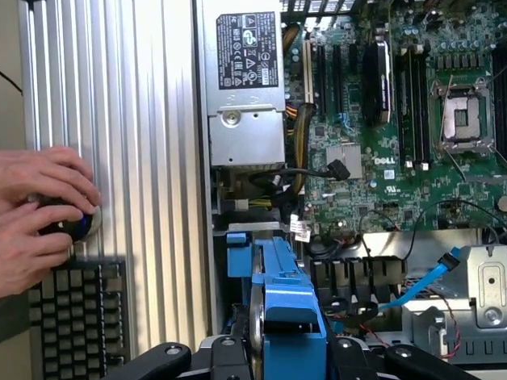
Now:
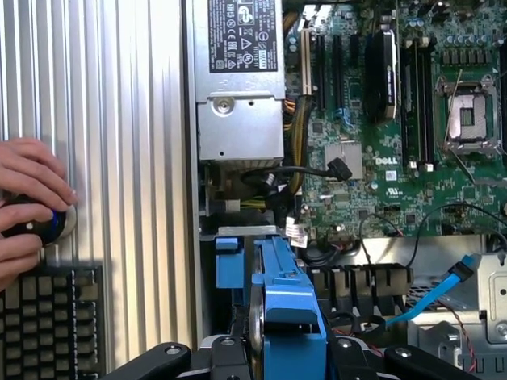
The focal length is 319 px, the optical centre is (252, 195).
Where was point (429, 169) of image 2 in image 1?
[425, 168]
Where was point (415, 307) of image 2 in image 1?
[406, 294]
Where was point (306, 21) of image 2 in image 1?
[307, 33]
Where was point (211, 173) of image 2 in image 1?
[222, 176]
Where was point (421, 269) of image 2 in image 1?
[419, 262]
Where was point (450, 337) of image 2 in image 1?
[437, 320]
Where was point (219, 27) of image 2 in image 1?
[226, 49]
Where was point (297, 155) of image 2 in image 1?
[299, 158]
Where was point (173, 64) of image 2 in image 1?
[186, 76]
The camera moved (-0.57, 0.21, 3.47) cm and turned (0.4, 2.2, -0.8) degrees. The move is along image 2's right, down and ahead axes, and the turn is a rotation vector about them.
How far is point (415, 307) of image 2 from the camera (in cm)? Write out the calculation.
Same point in image 1: (406, 294)
Lens distortion: small
With the camera's turn undone = (406, 294) rotated by (-0.4, -2.2, 0.8) degrees = (390, 297)
Disparity in x = 390 - 415 = -25 px
Pixels from centre = 390 - 252 = 138 px
Depth = (focal length × move right - pixels from centre × move ahead) / disparity = (319 × (-0.57) - 138 × 3.47) / (-25) = (-181.83 - 478.86) / (-25) = -660.69 / (-25) = 26.4 cm
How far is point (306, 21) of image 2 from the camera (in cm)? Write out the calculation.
Same point in image 1: (307, 33)
Lens distortion: small
With the camera's turn undone = (307, 33) rotated by (-0.4, -2.2, 0.8) degrees = (297, 37)
Disparity in y = 37 - 21 = 16 px
Pixels from centre = 37 - 195 = -158 px
Depth = (focal length × move down - pixels from centre × move ahead) / disparity = (319 × 0.21 - (-158) × 3.47) / 16 = (66.99 - (-548.26)) / 16 = 615.25 / 16 = 38.5 cm
